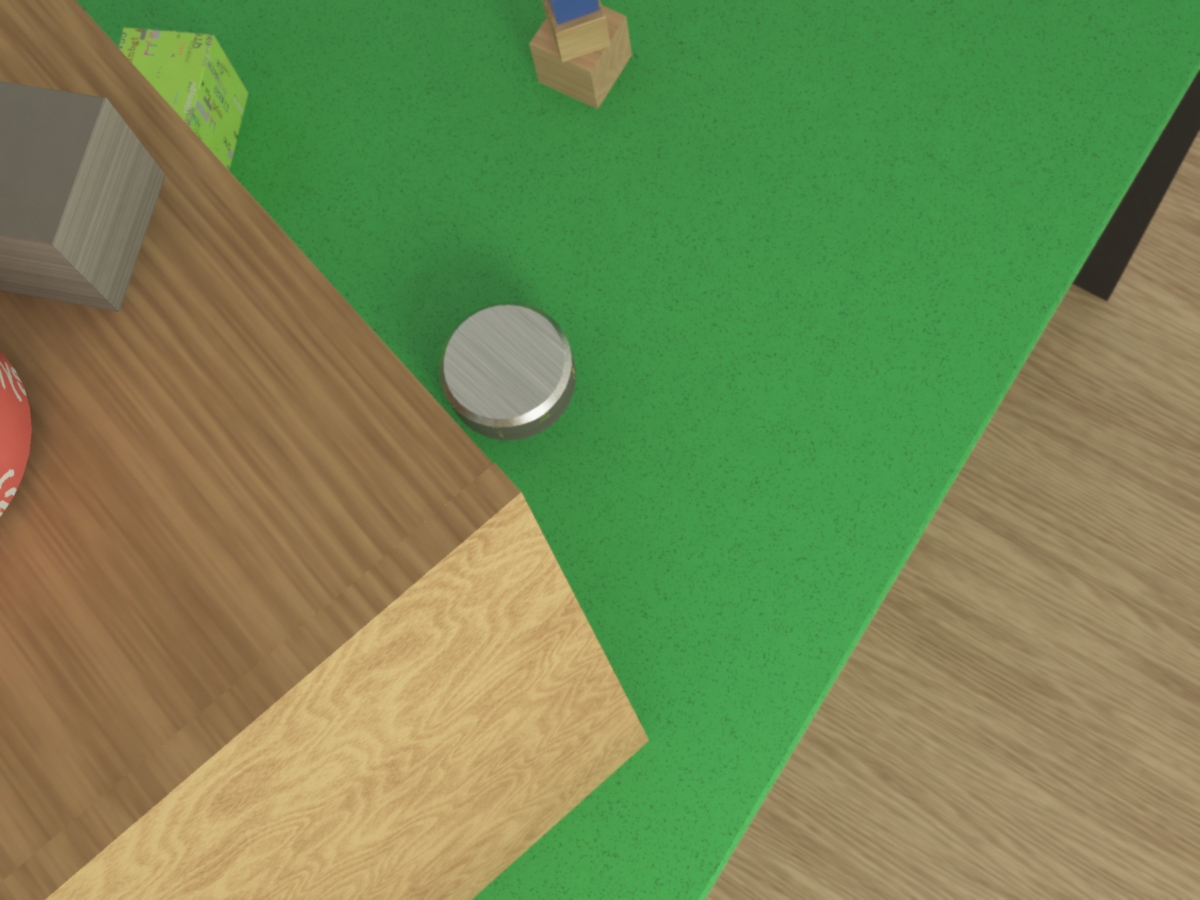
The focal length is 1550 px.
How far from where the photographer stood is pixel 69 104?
0.429 metres

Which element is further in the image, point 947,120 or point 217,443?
point 947,120

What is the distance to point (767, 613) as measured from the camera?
3.098ft

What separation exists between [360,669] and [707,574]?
1.728 ft

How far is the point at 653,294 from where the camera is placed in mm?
1017

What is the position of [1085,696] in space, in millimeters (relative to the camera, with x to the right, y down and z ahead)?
(563, 286, 1794)

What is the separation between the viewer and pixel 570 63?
1.024 meters

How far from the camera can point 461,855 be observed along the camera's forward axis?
0.780 m

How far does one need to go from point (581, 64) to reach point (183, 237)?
0.599m

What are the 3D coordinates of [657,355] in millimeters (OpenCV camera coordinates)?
(37, -61, 1004)

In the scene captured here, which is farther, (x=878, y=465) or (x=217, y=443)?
(x=878, y=465)

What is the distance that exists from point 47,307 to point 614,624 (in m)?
0.541

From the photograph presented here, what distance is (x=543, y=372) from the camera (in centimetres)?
97.0

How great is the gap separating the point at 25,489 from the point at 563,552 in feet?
1.791

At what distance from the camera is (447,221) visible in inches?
41.28

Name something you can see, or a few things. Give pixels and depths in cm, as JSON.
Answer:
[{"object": "can", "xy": [508, 371], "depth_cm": 97.2}]

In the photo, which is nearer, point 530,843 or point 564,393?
point 530,843

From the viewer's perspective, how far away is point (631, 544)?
3.170 ft
